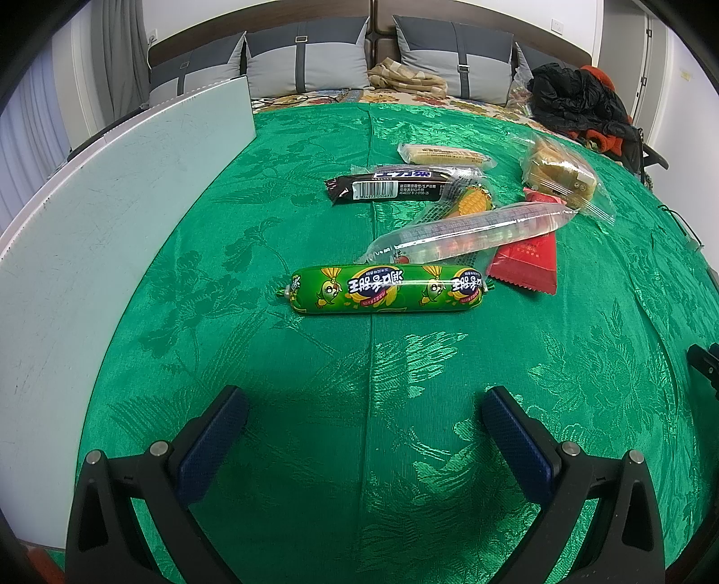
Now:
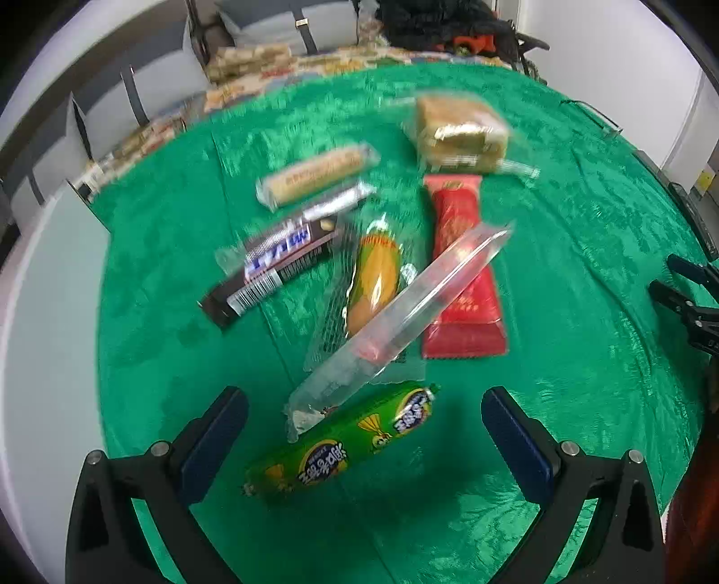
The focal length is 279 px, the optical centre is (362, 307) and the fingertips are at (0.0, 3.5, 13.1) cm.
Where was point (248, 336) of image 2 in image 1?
[354, 212]
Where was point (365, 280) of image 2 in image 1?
[462, 205]
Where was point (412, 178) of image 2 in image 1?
[514, 189]
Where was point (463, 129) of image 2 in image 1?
[562, 164]
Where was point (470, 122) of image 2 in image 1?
[569, 162]
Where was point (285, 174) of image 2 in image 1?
[423, 146]
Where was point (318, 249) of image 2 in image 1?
[432, 185]
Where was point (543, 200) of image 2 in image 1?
[612, 244]
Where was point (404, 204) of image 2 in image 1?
[503, 197]
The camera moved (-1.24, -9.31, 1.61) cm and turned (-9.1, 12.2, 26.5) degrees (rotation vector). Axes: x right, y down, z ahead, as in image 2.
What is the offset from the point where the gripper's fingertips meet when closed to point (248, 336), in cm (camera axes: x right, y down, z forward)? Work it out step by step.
In image 1: (354, 212)
Lens distortion: small
With the camera's turn undone = (354, 212) rotated by (9.1, -12.2, -26.5) degrees = (234, 185)
Shift in y = 185 - 336 = -151 px
Pixels from centre = 185 - 307 = -122 px
Depth = (focal length * move down - pixels from centre * move ahead) / shift = (279 * (-9.31) - (-122) * 1.61) / (-151) = (-2597.49 - (-196.42)) / (-151) = -2401.07 / (-151) = 15.9 cm
Right of the camera: about -6.9 cm
Down from the camera: about 1.8 cm
From the fingertips = (right, down, depth) - fingertips = (-6.9, 1.8, 15.9) - (0.0, 3.5, 13.1) = (-6.9, -1.7, 2.8) cm
Would the fingertips close on that exact spot? no
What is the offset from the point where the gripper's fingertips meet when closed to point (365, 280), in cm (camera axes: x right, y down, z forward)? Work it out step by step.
In image 1: (462, 205)
Lens distortion: too large to triangulate
Depth: about 14.3 cm
Right of the camera = (x - centre x) * depth / focal length = (365 - 362) * 14.3 / 279 = 0.2 cm
Down from the camera = (y - centre y) * depth / focal length = (280 - 307) * 14.3 / 279 = -1.4 cm
From the fingertips = (right, down, depth) - fingertips = (0.2, -1.4, 14.3) - (0.0, 3.5, 13.1) = (0.2, -4.9, 1.2) cm
Would the fingertips close on that exact spot? no
